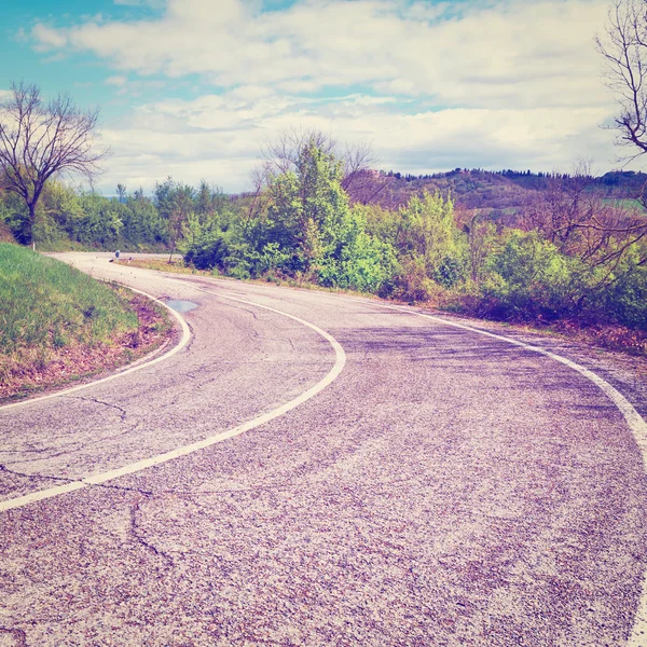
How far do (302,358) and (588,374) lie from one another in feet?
14.7

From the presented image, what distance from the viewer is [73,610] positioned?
8.46 ft

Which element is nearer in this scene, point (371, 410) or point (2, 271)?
point (371, 410)

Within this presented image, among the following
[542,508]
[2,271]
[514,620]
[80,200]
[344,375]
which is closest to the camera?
[514,620]

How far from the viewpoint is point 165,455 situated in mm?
4457

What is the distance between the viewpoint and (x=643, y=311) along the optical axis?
11.3 metres

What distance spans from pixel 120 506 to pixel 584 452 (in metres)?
3.97

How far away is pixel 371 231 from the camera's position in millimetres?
30172

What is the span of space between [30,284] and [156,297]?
7215 mm

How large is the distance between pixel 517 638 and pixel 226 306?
13.8 m

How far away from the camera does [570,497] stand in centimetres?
369

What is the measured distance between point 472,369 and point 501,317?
6.95 m

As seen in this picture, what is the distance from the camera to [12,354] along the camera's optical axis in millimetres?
7828

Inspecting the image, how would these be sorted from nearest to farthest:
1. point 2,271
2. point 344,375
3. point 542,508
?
1. point 542,508
2. point 344,375
3. point 2,271

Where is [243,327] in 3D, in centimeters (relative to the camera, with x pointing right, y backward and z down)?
(-193, -1192, 9)

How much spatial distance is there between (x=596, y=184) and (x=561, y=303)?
46.2ft

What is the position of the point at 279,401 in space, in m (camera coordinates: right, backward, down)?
(-0.54, -6.10, 0.96)

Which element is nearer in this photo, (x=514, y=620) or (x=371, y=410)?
(x=514, y=620)

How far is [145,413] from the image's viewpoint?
18.7 feet

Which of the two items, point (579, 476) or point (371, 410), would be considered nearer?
point (579, 476)

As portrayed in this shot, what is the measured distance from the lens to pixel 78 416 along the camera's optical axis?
5.66 m

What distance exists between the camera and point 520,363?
802 cm

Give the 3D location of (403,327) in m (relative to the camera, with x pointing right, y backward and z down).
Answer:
(1.91, -11.79, 0.09)
